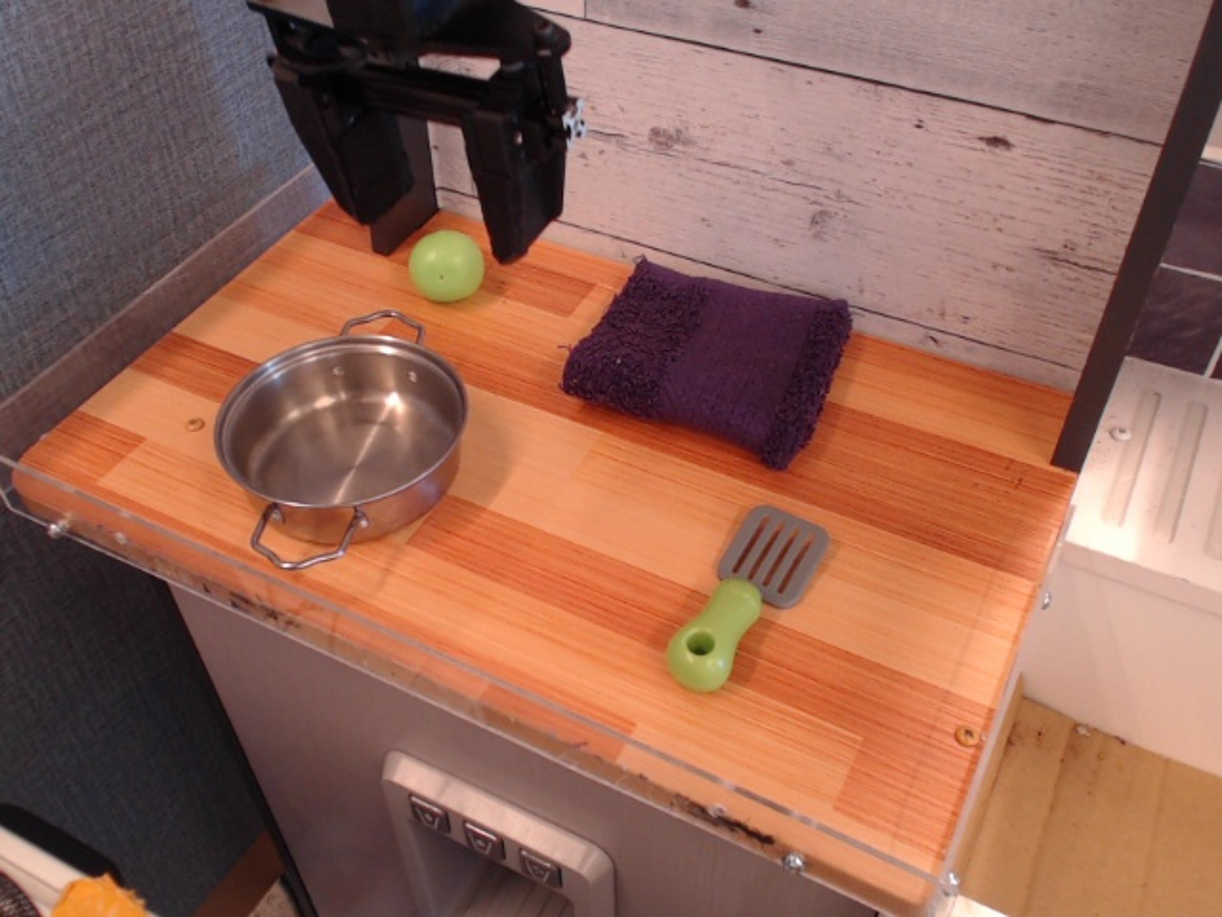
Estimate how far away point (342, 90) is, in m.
0.33
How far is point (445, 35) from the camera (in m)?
0.29
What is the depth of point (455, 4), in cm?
29.8
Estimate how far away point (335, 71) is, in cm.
32.2
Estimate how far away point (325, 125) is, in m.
0.33
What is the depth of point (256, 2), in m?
0.32
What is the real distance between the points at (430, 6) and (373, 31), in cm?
1.6
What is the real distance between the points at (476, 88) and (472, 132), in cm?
1.7
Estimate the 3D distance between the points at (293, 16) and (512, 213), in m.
0.08
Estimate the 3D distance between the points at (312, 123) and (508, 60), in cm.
7.4
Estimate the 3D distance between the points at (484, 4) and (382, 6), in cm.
2.7
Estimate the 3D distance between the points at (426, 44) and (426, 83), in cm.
2.4
